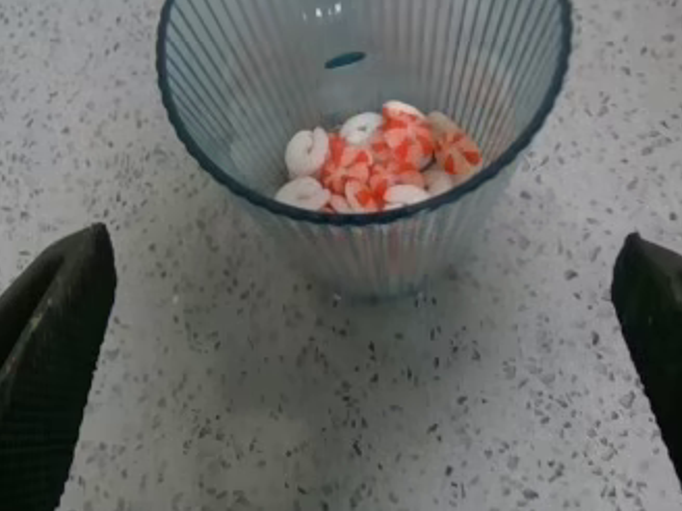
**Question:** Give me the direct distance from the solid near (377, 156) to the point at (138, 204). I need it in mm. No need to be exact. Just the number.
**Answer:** 93

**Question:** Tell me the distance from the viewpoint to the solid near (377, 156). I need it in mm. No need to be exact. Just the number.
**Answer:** 227

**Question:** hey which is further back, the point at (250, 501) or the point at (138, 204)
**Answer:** point at (138, 204)

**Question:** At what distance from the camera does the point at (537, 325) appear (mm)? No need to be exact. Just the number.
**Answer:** 226

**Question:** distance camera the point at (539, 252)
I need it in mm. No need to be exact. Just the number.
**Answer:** 233

